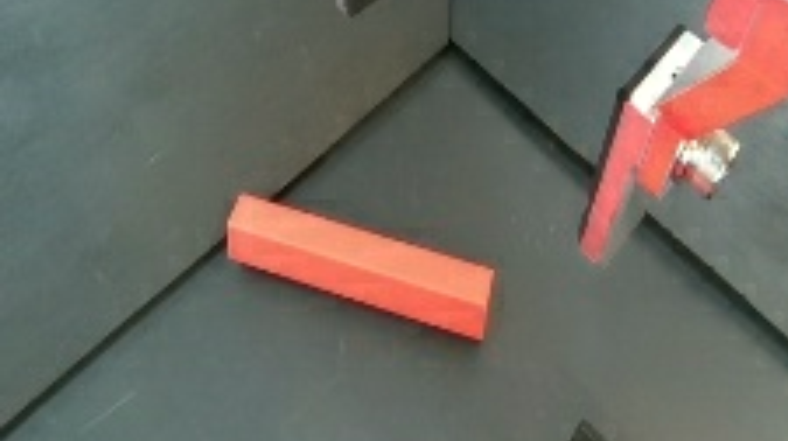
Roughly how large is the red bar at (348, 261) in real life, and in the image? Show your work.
Physical size ~ 14.9 cm
Edge pixels: (229, 223), (489, 306)
Apparent size = sqrt((489 - 229)**2 + (306 - 223)**2) = 273 px
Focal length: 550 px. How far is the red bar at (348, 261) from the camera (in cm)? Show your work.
Distance from the camera = focal length * physical size / apparent size = 550 * 14.9 / 273 = 30.0 cm
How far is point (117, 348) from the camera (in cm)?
30.4
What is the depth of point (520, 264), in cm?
33.0
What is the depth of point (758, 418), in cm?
28.6
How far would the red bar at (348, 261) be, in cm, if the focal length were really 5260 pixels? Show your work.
Distance from the camera = focal length * physical size / apparent size = 5260 * 14.9 / 273 = 287.1 cm
